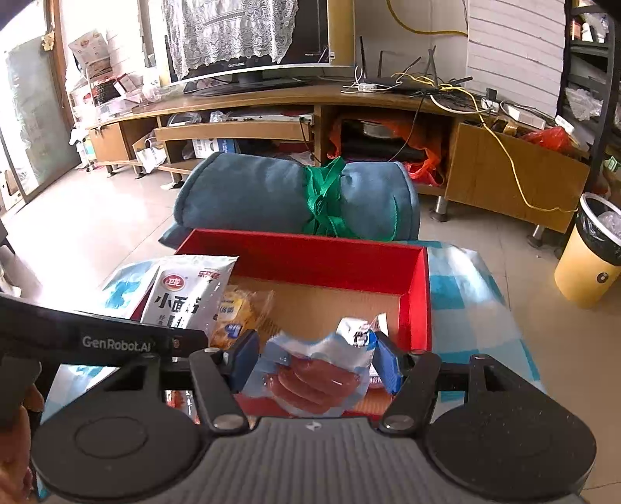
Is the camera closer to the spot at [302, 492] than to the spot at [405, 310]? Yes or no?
Yes.

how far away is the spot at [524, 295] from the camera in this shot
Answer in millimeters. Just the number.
659

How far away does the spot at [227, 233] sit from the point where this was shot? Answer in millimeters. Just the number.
340

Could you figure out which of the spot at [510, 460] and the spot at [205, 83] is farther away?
spot at [205, 83]

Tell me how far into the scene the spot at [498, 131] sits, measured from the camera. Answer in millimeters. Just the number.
585

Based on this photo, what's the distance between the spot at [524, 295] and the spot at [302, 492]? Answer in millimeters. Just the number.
868

